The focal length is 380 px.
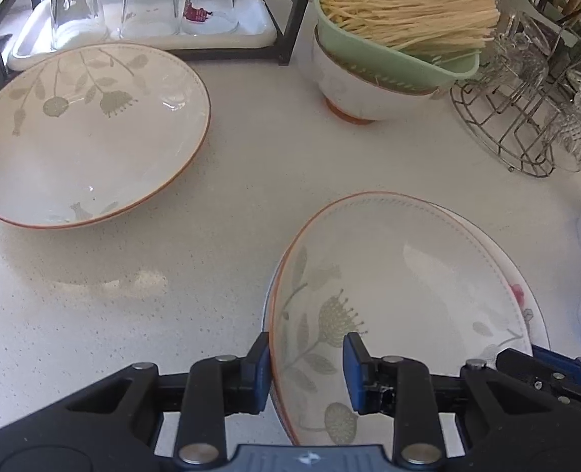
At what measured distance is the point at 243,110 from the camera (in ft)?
1.001

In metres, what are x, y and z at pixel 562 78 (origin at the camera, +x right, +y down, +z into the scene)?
(0.551, -0.334, 0.577)

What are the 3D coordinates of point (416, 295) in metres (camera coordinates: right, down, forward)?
(0.081, 0.038, 0.233)

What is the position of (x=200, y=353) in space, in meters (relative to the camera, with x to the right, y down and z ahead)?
(-0.051, 0.065, 0.200)

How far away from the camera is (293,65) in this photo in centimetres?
35.6

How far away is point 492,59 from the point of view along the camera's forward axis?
0.348 meters

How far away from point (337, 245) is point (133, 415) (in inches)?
6.63

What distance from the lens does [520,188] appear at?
354 millimetres

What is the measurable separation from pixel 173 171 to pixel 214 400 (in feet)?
0.551

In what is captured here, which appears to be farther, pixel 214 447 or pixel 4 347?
pixel 4 347

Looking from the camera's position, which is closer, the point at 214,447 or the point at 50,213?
the point at 214,447

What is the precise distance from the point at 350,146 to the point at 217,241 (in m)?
0.145

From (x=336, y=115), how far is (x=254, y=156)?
9.6 centimetres

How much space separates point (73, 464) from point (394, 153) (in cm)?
32.4

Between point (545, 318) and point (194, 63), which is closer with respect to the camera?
point (545, 318)

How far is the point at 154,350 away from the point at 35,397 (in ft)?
0.260

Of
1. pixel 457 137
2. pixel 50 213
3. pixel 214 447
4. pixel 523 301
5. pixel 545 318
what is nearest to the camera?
pixel 214 447

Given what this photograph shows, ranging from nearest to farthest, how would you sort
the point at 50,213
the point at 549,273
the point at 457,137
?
the point at 50,213 → the point at 549,273 → the point at 457,137

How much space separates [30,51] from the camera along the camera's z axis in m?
0.278

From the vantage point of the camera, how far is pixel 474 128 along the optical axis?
384 millimetres

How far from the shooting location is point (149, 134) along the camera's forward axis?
267 millimetres

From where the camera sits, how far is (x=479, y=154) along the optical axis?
0.361 meters

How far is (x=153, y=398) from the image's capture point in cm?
8.5
